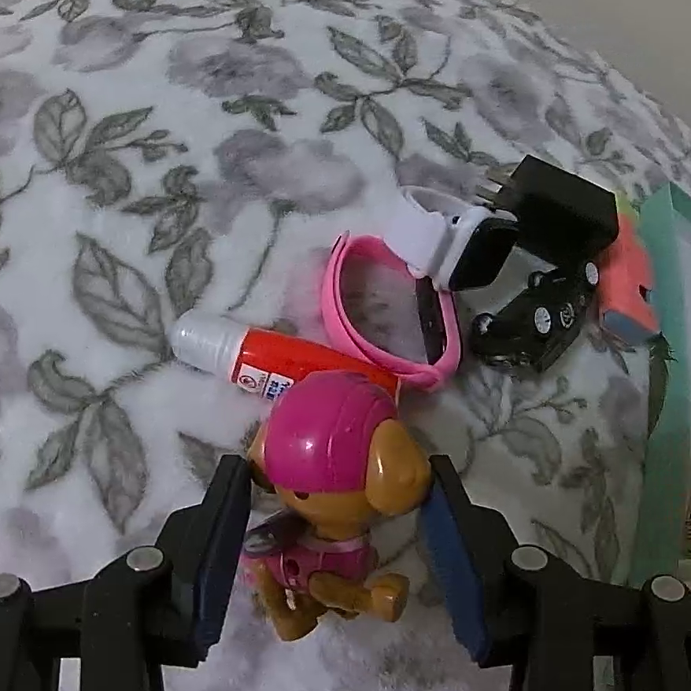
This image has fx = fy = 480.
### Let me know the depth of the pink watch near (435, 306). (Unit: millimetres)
Around 180mm

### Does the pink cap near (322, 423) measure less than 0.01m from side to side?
No

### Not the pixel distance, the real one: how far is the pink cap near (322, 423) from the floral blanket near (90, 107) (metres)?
Around 0.194m

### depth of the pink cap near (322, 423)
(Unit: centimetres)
Around 10.7cm

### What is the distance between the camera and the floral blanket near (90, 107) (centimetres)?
Around 19.2cm

